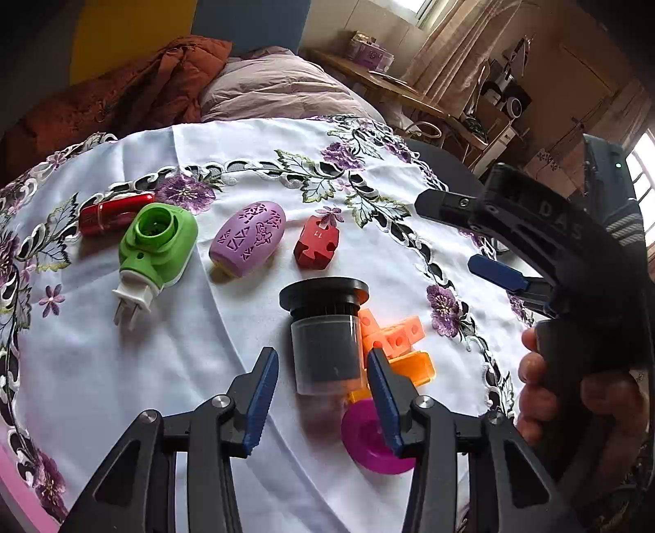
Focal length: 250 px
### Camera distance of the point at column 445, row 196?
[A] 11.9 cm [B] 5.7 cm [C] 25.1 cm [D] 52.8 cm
[A] 11.9 cm

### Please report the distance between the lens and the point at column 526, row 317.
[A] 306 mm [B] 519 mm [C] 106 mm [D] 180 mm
[A] 306 mm

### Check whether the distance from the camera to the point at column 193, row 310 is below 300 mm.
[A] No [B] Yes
[B] Yes

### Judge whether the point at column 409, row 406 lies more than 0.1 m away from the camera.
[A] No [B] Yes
[A] No

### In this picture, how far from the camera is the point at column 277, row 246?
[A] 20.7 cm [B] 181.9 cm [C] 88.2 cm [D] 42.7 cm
[A] 20.7 cm

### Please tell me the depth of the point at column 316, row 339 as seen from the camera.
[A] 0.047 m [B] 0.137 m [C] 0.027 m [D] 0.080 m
[B] 0.137 m

